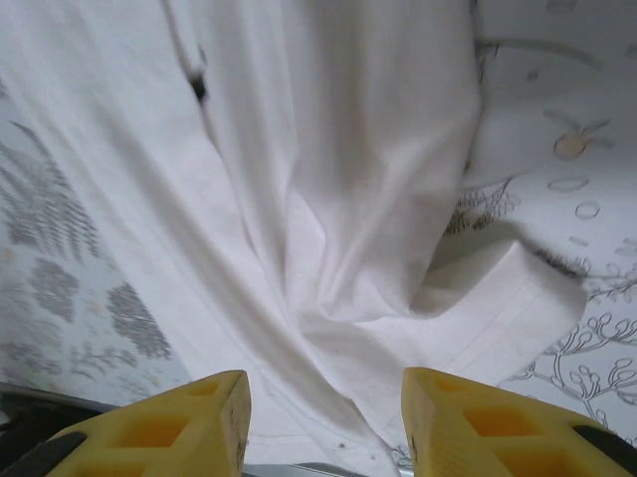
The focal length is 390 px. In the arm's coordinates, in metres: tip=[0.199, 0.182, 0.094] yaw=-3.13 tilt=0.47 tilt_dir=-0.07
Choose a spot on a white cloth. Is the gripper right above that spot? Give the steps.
White cloth: pixel (273, 221)
Going straight down, the gripper lands at: (382, 300)
Offset right in the picture ≈ -0.067 m
Offset up in the picture ≈ 0.005 m
Picture right, in the arm's axes = (cos(yaw), sin(yaw)) = (cos(-3.13), sin(-3.13)) = (-1.000, -0.012)
Picture up, in the arm's axes = (-sin(yaw), cos(yaw)) = (0.012, -1.000)
Move = offset right × picture right + offset up × picture up = -0.067 × (-1.000, -0.012) + 0.005 × (0.012, -1.000) = (0.067, -0.004) m
Goal = tip + move = (0.199, 0.182) + (0.067, -0.004) = (0.266, 0.178) m
Length of the move = √(0.067² + (-0.004)²) = 0.067 m
Lined up (within 0.02 m)? 0.067 ≥ 0.02, so no
